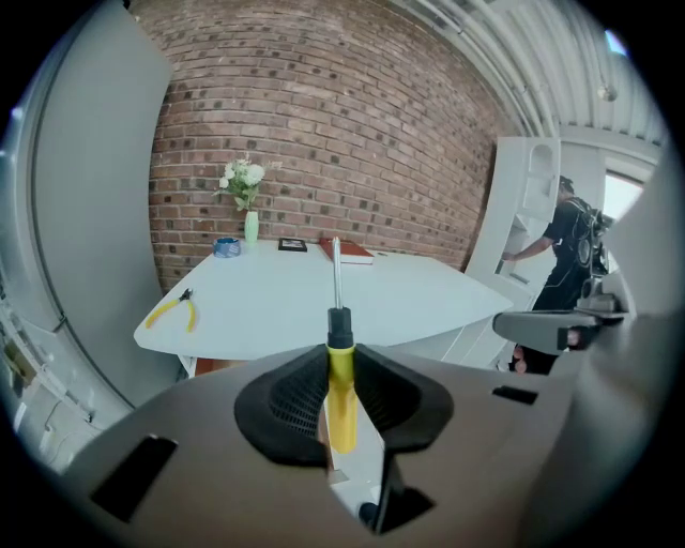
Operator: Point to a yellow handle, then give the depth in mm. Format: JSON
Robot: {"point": [343, 390], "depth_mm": 105}
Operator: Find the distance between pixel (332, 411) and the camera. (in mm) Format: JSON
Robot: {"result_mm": 107}
